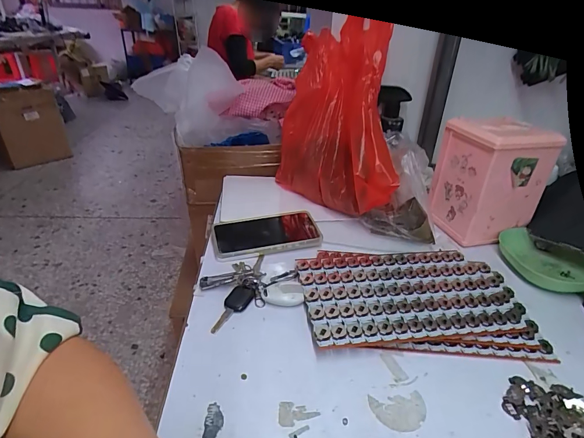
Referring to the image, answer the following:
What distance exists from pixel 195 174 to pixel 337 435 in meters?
0.61

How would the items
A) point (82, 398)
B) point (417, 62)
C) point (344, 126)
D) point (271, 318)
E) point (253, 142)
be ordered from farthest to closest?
point (253, 142) → point (417, 62) → point (344, 126) → point (271, 318) → point (82, 398)

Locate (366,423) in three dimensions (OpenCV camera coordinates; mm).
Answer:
(69, 188, 326)

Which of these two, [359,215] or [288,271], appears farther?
[359,215]

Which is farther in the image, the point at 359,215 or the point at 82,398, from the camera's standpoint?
the point at 359,215

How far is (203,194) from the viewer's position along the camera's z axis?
2.644ft

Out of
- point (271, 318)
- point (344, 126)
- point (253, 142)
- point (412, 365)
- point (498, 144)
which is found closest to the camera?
point (412, 365)

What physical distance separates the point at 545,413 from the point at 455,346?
94 millimetres

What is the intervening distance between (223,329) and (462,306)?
11.46 inches

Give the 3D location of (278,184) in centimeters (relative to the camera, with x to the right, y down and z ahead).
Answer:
(-2.8, -7.0, 73.4)

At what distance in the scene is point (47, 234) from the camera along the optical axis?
6.366 feet

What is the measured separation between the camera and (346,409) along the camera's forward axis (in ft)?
1.10

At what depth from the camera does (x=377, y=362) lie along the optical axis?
38.3 cm

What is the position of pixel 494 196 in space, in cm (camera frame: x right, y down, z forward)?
(30.4, -3.4, 53.5)

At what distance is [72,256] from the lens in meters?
1.75

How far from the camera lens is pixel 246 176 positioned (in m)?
0.77

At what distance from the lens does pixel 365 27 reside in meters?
0.59

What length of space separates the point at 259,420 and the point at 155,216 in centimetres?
192.8

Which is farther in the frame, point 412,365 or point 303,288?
point 303,288

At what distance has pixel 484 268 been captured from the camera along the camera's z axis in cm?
51.5

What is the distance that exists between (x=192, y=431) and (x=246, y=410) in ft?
0.17

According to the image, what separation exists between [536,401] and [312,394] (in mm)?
220

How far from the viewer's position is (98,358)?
0.906 feet
